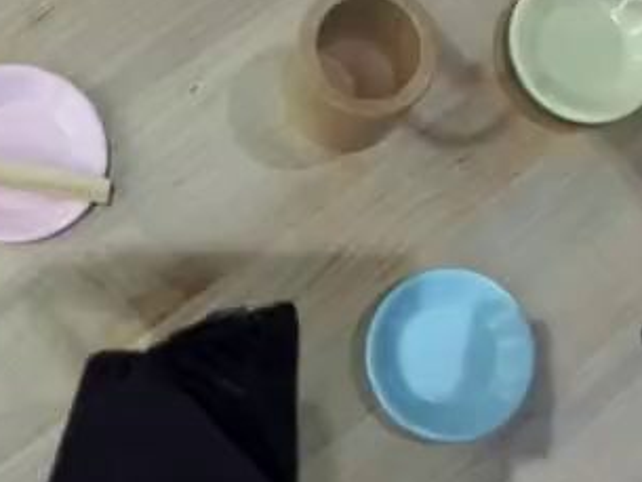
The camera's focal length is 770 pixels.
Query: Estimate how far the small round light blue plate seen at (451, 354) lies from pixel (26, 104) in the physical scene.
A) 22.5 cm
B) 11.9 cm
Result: A)
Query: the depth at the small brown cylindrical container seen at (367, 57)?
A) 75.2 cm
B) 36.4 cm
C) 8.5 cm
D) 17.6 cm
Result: B)
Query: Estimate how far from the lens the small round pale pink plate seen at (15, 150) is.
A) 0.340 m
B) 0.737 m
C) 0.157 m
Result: A)
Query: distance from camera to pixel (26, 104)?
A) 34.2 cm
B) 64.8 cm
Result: A)
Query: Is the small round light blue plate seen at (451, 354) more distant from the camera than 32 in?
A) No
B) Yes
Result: A)
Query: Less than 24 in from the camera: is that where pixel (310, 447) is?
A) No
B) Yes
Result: B)
